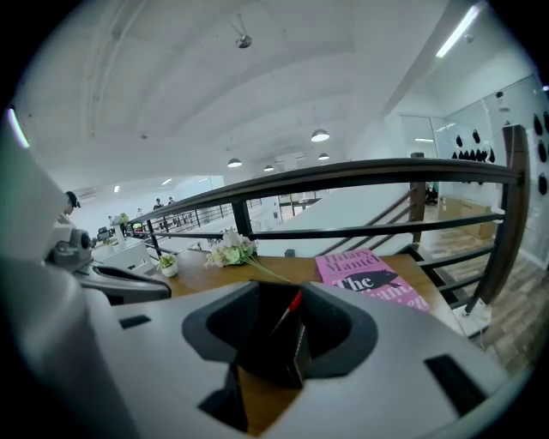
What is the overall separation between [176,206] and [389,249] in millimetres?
2419

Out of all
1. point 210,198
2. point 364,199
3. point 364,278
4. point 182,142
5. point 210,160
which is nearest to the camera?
point 364,278

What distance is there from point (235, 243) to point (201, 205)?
364mm

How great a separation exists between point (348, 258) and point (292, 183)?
28.5 centimetres

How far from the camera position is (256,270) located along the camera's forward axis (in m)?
0.383

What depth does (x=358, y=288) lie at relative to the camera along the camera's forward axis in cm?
20.7

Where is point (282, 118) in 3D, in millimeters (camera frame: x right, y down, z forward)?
(76, -3191, 3525)

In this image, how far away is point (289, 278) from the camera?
32.7 centimetres

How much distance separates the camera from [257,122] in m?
3.544

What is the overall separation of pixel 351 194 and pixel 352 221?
391 millimetres

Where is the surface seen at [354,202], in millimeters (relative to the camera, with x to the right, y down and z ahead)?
(1054, -220, 1673)

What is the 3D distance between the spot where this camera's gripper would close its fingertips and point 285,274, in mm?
260

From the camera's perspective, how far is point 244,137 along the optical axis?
4177 mm

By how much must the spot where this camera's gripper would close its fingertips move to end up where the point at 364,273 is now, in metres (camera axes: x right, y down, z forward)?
(0.189, 0.068, 0.133)

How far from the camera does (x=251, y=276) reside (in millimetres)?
354

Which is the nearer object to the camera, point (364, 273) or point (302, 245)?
point (364, 273)

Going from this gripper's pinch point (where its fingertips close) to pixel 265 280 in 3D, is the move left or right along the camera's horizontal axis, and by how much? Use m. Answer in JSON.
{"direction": "left", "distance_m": 0.033}

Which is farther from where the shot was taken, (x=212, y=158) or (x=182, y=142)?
(x=212, y=158)

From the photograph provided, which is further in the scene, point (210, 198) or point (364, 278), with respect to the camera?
point (210, 198)

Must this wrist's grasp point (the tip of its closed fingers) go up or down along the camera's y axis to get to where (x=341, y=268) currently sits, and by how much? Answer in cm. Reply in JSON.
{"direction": "down", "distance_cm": 6.7}

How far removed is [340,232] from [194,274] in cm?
54.6

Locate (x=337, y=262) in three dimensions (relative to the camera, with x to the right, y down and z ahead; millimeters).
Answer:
(145, 113, 301)

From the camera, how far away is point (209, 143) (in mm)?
3954

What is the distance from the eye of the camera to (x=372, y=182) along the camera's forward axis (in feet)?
1.125

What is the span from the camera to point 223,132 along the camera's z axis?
361.7 centimetres

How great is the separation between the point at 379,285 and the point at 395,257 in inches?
6.04

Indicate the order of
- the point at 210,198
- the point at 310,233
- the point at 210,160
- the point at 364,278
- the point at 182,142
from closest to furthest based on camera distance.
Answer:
the point at 364,278, the point at 310,233, the point at 210,198, the point at 182,142, the point at 210,160
